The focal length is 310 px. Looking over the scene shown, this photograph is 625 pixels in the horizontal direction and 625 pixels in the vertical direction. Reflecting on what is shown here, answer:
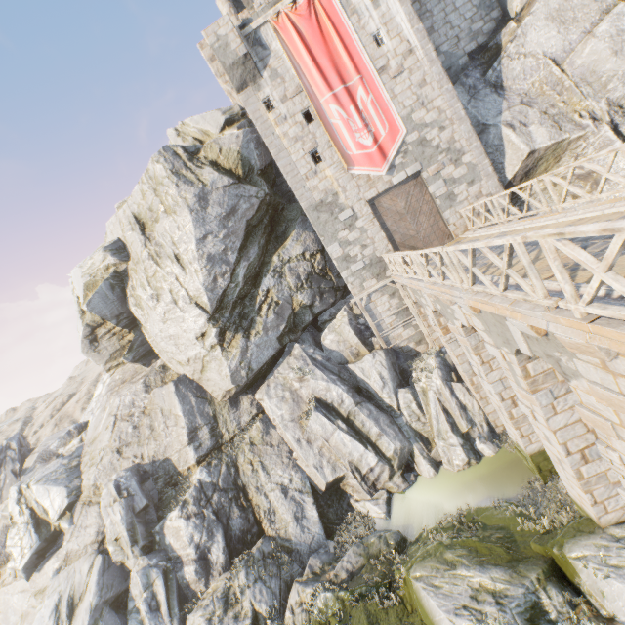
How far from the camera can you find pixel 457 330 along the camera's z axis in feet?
35.0

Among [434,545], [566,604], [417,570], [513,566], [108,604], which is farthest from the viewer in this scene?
[108,604]

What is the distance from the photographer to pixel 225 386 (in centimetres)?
1747

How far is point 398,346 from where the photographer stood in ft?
56.2

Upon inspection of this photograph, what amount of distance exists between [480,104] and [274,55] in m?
11.0

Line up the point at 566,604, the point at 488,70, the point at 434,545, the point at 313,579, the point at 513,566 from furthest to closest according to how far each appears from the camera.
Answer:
1. the point at 488,70
2. the point at 313,579
3. the point at 434,545
4. the point at 513,566
5. the point at 566,604

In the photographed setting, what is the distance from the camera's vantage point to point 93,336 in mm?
22656

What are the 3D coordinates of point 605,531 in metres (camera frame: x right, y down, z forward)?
(7.28, 5.44, 7.75)

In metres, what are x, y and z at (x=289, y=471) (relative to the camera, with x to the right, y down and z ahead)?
(-1.16, 8.04, 15.83)

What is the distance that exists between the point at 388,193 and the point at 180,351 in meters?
14.7

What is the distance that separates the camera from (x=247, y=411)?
1786 cm

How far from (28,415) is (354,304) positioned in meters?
54.0

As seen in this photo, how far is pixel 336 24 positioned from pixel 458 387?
18009mm

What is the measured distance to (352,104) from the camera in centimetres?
1512

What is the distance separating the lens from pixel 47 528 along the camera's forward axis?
17.5 meters

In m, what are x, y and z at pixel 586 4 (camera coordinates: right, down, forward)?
(12.13, -13.65, 13.84)

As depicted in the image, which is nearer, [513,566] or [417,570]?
[513,566]

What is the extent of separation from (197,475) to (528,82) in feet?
84.8

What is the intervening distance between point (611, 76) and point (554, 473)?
1660 centimetres

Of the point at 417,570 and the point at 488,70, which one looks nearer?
the point at 417,570

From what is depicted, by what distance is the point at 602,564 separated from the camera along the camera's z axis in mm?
7152

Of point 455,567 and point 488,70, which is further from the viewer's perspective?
point 488,70

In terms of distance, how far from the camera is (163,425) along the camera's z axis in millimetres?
18391
